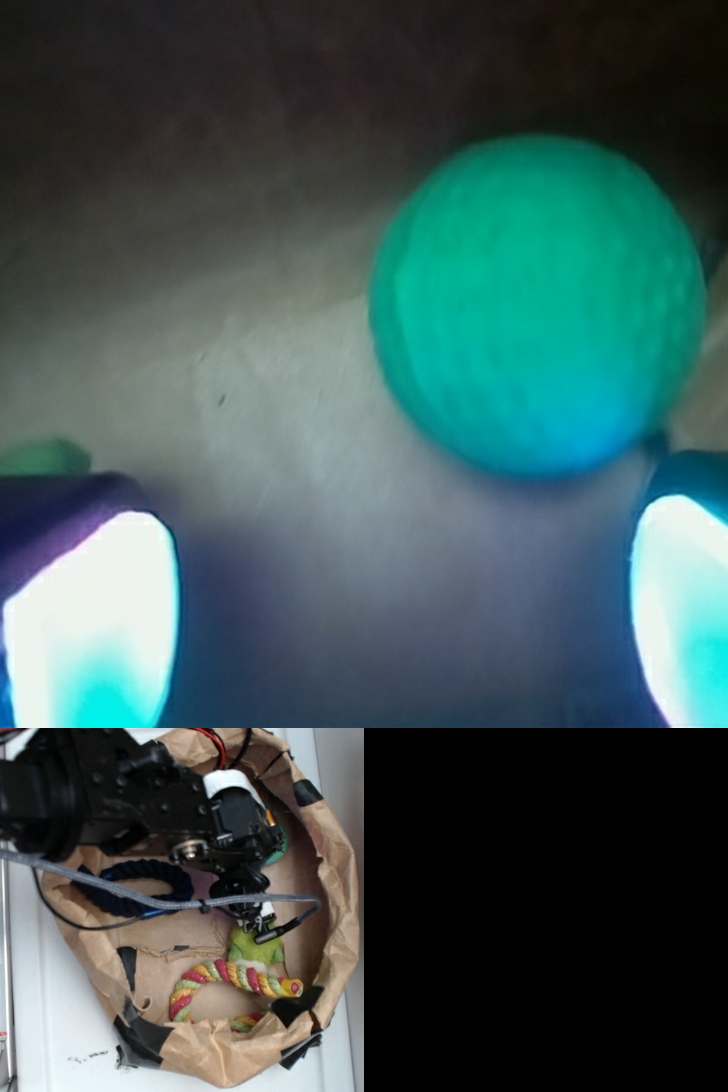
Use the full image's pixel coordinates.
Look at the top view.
Could you estimate how far the green ball seen at x=538, y=301 is from the camera, in cm?
5.9 cm
Any idea how wide the green ball seen at x=538, y=301 is, in cm?
3.7 cm
